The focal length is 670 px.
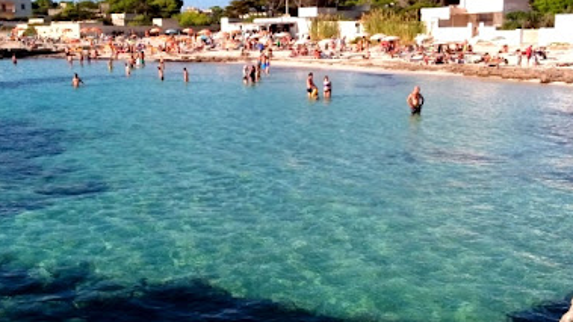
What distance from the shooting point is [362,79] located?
45.3 m

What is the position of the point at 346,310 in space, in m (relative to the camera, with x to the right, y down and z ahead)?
(0.85, 2.11, 9.37)

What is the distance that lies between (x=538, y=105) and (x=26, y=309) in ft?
89.8

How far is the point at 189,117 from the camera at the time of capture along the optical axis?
29545 millimetres

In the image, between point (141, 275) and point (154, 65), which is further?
point (154, 65)

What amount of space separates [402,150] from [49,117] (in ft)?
56.6

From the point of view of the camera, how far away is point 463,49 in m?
52.7

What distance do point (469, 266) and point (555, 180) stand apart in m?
7.30

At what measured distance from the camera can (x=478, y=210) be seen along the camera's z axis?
14.3 meters

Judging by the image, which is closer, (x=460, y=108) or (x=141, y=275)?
(x=141, y=275)

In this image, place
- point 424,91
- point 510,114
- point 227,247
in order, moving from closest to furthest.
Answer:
point 227,247 < point 510,114 < point 424,91

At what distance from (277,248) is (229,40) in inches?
2587

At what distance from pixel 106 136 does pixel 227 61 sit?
3893cm

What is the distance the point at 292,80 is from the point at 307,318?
3705 centimetres

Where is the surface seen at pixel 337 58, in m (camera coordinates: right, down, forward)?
(4.50, -9.01, 58.68)

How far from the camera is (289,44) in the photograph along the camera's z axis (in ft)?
230

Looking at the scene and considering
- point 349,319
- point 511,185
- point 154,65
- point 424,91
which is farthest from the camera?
point 154,65

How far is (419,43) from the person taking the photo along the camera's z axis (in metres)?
59.6

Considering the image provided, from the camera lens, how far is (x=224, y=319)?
9.05 m

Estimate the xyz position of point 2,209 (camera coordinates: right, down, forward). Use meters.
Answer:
(-6.31, 1.07, 14.65)

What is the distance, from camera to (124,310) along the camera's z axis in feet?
30.6

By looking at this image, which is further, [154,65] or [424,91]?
[154,65]

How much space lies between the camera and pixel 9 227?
13.3 meters
